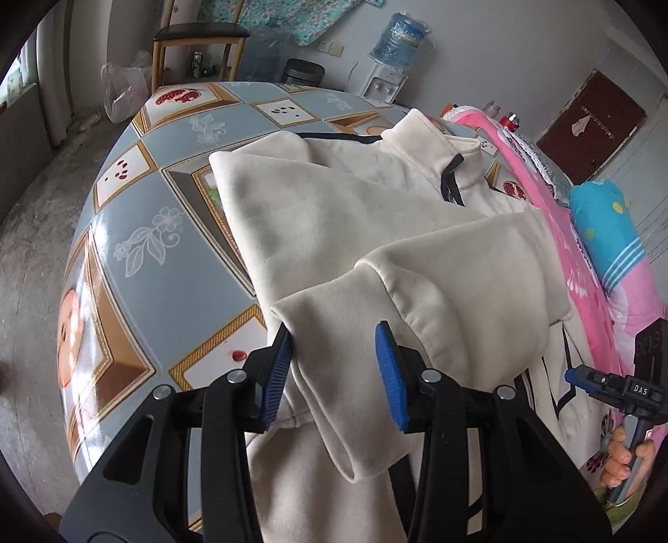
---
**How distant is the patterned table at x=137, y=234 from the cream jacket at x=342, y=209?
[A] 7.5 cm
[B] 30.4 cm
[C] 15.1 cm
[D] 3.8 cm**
[C]

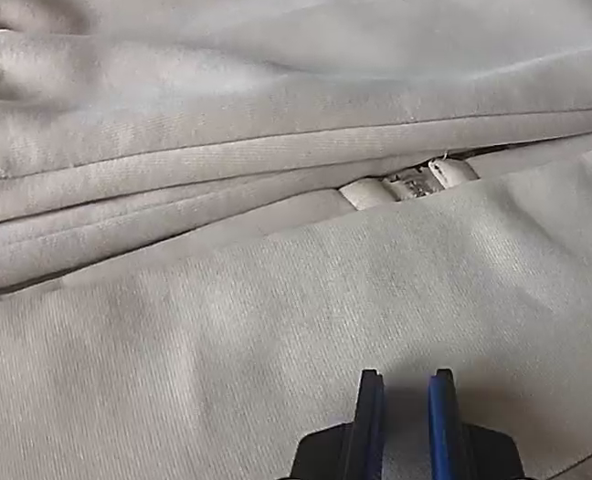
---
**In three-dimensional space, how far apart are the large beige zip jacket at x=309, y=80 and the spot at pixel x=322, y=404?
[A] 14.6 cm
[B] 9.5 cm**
[B]

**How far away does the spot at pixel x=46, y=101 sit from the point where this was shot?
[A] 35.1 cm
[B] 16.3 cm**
[B]

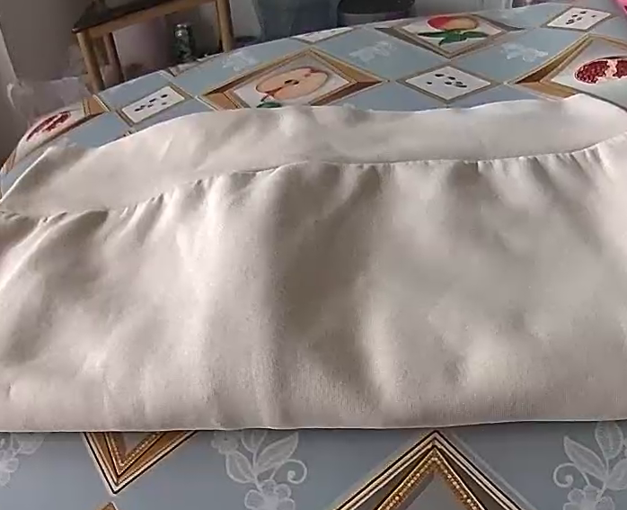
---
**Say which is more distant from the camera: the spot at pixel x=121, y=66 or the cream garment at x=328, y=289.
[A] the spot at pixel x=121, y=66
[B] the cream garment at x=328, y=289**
[A]

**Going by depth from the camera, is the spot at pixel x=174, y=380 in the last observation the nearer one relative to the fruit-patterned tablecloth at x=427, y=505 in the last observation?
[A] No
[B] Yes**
[A]

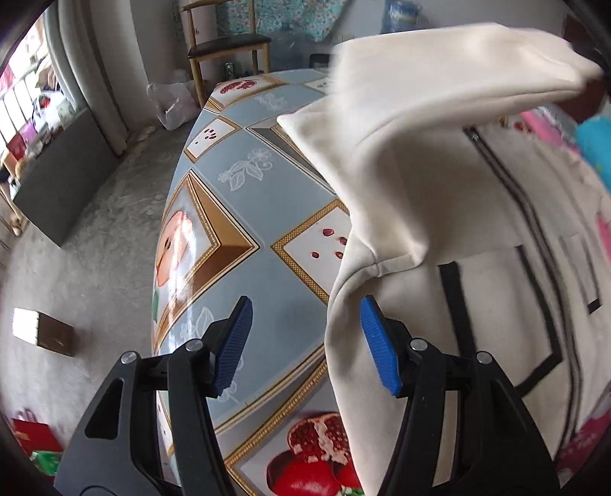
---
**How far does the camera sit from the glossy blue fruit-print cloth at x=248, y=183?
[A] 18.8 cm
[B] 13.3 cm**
[A]

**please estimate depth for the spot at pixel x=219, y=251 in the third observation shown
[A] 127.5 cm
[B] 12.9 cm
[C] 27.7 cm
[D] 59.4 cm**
[C]

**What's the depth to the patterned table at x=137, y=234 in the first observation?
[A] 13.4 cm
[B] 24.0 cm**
[A]

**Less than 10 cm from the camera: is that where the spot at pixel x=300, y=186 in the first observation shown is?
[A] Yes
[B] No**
[B]

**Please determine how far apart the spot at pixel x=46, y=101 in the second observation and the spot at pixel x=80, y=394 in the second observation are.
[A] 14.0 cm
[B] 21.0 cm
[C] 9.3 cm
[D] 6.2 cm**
[C]

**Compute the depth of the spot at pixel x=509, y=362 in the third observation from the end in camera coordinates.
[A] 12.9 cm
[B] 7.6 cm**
[A]

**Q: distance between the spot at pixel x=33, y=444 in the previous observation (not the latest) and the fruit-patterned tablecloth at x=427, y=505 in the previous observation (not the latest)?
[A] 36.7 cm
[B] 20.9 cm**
[B]

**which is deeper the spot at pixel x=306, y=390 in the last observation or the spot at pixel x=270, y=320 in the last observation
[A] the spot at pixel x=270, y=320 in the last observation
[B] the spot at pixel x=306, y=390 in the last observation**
[A]

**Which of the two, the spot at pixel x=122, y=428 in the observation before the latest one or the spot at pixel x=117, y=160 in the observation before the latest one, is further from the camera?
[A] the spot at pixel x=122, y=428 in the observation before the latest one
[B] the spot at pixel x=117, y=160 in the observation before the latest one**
[B]

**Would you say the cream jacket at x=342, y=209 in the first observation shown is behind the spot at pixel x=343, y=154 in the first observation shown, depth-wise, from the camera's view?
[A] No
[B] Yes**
[A]

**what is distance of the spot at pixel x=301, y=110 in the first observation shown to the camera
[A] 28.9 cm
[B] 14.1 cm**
[A]

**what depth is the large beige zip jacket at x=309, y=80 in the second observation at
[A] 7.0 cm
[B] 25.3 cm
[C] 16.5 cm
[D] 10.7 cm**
[C]

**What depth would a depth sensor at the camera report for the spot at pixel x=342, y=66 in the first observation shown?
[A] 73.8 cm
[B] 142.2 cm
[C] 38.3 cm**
[B]

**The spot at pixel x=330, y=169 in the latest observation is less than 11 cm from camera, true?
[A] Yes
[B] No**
[B]

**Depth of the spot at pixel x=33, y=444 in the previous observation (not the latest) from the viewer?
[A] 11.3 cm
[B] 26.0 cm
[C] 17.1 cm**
[B]

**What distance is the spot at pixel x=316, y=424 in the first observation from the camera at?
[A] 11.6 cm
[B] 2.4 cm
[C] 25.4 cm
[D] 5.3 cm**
[A]

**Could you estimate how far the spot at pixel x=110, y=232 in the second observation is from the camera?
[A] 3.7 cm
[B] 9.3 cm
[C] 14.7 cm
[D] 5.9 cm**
[C]

